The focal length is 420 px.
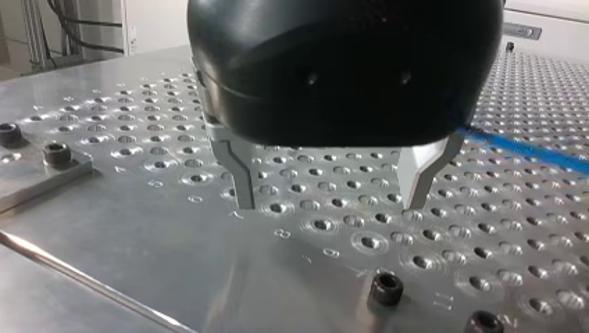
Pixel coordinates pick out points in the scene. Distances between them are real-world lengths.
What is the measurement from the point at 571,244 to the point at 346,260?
0.337 feet

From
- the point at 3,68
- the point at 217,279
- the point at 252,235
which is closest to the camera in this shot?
the point at 217,279

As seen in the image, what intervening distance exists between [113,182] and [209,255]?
0.061 metres

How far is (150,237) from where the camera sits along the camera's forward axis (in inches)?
5.79

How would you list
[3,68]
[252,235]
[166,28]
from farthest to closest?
[3,68], [166,28], [252,235]

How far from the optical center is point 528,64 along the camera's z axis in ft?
1.776

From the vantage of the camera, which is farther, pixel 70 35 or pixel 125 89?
pixel 70 35

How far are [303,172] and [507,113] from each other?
8.58 inches

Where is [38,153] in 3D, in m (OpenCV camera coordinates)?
(-0.109, -0.011, 0.177)

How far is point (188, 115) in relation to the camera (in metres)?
0.248

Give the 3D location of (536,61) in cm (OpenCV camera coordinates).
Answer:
(32.0, -15.9, 57.1)

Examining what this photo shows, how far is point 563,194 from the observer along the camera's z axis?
21.9 cm

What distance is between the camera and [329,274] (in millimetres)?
143

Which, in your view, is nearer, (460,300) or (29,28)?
(460,300)

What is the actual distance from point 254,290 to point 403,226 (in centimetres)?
7.3

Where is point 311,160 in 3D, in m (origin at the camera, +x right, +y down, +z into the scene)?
(0.007, -0.010, 0.219)

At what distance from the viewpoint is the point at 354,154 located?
23.1 centimetres

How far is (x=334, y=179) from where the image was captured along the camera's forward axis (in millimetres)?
203

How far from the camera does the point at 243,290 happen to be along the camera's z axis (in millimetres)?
131

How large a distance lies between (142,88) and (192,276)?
0.184m

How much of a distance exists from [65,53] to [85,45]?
0.351 feet

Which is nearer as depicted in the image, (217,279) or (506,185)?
(217,279)

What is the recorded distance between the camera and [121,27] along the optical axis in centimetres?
183.8
